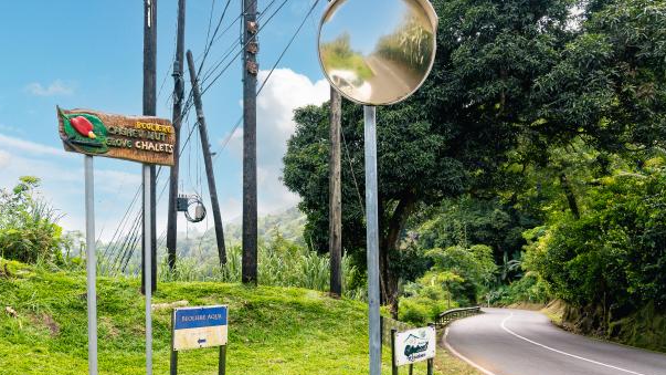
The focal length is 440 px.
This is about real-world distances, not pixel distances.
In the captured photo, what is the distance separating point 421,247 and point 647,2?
2968cm

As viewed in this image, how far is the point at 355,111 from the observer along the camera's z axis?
1375 cm

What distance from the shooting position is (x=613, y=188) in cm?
1493

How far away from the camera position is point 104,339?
625cm

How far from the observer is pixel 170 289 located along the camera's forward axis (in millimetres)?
8411

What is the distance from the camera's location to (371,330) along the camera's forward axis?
3.33 m

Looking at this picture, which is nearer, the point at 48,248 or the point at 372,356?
the point at 372,356

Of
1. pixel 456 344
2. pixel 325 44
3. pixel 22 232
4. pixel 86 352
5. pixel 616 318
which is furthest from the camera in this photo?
pixel 616 318

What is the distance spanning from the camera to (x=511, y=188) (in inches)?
669

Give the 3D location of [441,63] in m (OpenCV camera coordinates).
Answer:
(2.84, -3.41, 13.79)

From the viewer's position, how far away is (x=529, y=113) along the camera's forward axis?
1313 cm

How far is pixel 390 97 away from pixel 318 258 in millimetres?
9457

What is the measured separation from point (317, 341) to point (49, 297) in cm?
481

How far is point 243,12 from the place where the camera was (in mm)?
9977

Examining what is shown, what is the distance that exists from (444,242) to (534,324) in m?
17.7

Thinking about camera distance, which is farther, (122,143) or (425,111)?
(425,111)

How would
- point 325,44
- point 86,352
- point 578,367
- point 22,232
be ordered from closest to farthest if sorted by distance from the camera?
point 325,44 < point 86,352 < point 22,232 < point 578,367

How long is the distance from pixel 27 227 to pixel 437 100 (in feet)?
35.4

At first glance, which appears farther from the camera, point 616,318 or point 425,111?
point 616,318

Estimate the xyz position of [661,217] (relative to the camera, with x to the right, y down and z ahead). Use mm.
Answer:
(7669, 836, 12468)

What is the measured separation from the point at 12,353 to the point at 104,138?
323 cm

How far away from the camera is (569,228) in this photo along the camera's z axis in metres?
17.4

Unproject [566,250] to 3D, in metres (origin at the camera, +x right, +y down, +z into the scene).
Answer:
(8.33, 2.47, 18.32)
